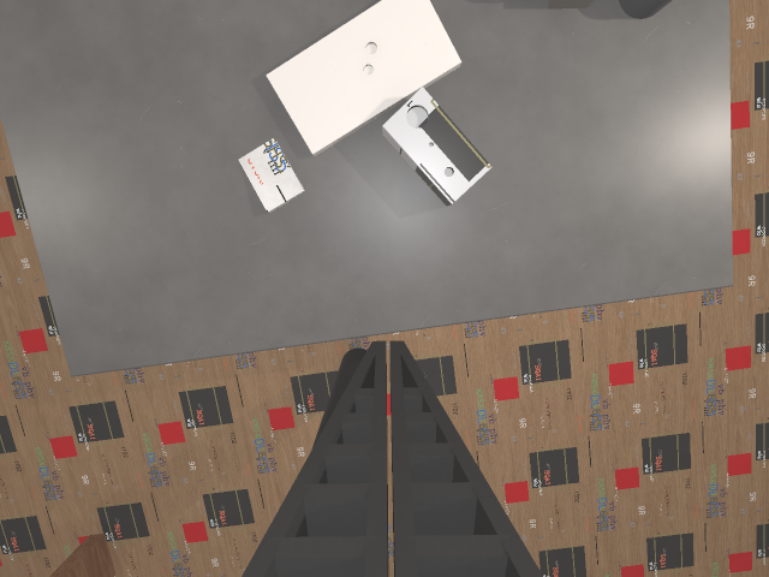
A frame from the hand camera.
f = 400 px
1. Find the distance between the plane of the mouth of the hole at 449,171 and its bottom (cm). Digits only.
0.8
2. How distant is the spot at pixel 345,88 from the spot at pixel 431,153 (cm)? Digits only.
10.2
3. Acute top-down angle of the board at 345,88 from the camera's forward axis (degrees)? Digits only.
57
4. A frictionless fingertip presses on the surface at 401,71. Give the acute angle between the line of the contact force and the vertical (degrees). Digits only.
0
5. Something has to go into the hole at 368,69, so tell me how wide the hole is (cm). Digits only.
0.9
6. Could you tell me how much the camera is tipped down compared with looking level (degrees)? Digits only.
81
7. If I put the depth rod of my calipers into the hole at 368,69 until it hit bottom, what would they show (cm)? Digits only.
0.3
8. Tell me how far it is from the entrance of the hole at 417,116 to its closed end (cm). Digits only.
0.6
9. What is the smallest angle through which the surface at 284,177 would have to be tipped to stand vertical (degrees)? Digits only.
80
